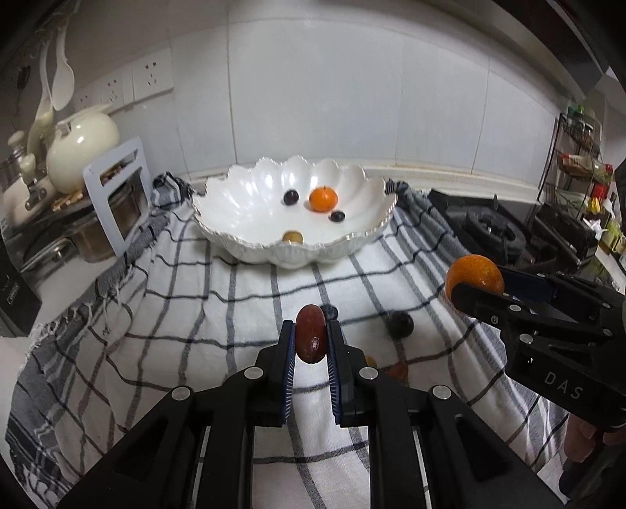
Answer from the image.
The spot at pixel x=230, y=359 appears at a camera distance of 8.0 inches.
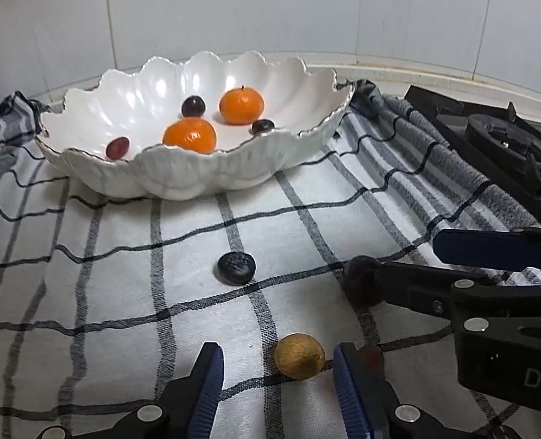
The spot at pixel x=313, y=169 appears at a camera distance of 11.5 inches.
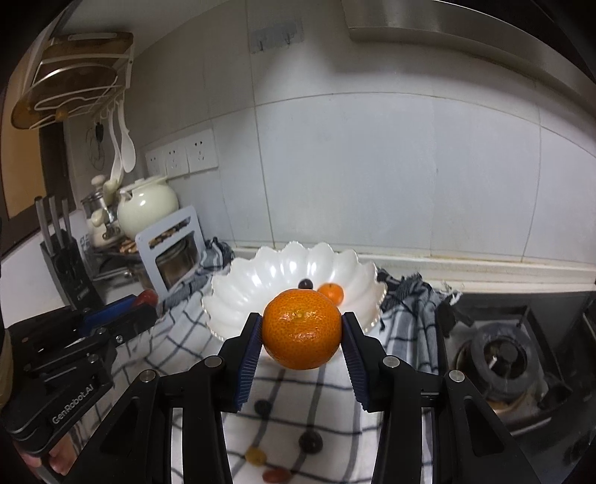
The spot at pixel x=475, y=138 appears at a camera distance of 11.0 inches.
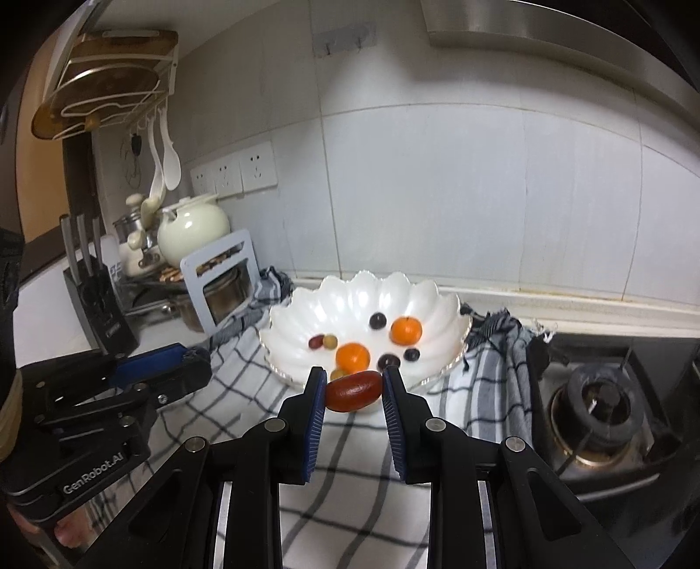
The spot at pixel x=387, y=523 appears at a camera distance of 7.0 inches.
